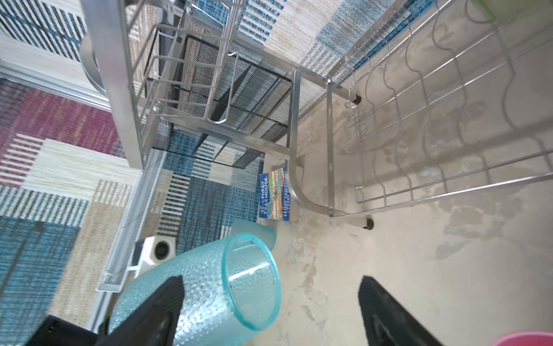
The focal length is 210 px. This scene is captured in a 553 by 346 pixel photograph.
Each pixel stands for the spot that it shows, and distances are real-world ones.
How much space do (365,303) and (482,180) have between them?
0.762ft

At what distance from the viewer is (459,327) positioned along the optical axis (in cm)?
22.3

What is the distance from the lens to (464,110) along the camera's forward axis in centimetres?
26.0

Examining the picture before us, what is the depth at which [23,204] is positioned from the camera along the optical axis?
0.542m

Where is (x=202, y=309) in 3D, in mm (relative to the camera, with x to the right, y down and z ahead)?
(-47, 79, 134)

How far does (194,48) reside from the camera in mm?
443

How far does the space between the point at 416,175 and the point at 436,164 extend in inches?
1.04

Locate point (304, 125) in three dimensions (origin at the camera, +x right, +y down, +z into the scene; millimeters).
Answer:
(78, -127, 609)

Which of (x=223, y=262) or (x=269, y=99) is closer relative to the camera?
(x=223, y=262)

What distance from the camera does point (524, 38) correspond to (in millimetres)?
225

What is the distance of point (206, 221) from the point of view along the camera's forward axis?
29.62 inches

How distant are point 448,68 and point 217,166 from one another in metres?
0.706

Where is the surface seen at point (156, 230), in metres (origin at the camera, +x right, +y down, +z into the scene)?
(-0.384, 0.170, 0.674)

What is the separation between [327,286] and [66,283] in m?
0.666

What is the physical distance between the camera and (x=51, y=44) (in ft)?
1.590

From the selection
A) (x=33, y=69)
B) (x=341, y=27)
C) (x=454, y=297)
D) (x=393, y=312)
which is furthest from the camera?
(x=33, y=69)

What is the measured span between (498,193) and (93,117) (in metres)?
0.934

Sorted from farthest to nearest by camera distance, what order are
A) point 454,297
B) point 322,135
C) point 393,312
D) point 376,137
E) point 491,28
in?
point 322,135 > point 376,137 > point 491,28 > point 454,297 > point 393,312

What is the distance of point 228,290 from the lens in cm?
13.0

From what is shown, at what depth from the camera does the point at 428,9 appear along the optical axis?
336 millimetres

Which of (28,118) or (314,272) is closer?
(314,272)

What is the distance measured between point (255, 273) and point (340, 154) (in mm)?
327

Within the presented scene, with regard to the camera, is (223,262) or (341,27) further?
(341,27)
